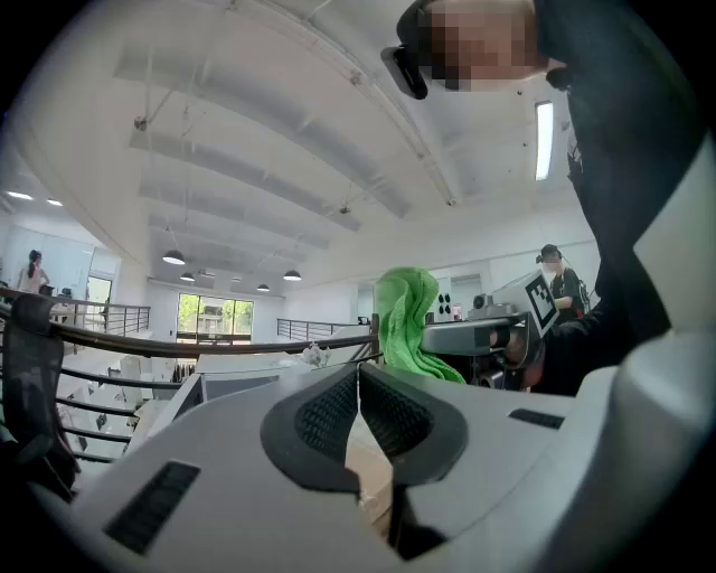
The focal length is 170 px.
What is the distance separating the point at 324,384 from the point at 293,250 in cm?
538.3

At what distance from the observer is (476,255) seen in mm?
2745

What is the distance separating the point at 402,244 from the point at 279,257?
3.828m

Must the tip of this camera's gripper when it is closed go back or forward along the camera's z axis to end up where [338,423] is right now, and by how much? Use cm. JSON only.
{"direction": "back", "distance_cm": 3.0}

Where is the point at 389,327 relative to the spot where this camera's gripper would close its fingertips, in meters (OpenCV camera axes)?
(0.021, -0.014, 0.040)

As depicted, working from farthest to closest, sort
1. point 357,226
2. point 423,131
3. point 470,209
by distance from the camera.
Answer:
point 357,226 → point 470,209 → point 423,131

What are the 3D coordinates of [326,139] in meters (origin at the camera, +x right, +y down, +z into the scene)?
(-0.450, -2.077, 1.974)

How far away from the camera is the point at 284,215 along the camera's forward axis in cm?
368.7

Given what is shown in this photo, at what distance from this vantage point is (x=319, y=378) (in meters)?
0.083

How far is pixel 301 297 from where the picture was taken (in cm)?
594.5

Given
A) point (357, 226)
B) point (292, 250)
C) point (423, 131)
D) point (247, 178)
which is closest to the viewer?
point (423, 131)

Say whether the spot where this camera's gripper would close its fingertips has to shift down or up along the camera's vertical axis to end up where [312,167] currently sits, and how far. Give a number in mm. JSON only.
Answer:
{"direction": "up", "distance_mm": 2060}

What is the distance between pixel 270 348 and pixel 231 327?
622.8 centimetres

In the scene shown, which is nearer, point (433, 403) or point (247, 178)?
point (433, 403)

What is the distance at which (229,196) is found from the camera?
112.33 inches

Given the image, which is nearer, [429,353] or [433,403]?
[433,403]

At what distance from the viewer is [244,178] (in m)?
2.459

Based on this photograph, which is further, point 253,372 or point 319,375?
point 253,372

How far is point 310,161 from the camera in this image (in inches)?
94.57

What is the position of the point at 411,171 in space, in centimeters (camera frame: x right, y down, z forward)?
(89.6, -188.5, 247.0)

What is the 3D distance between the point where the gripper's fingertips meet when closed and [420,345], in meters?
0.076

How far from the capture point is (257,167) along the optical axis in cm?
242.0

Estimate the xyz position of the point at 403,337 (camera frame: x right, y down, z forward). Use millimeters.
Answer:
(42, 49, 150)

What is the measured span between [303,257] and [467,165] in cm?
501.8

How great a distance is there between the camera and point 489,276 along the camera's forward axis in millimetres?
3696

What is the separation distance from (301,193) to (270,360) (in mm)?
3456

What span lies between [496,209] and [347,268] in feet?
12.057
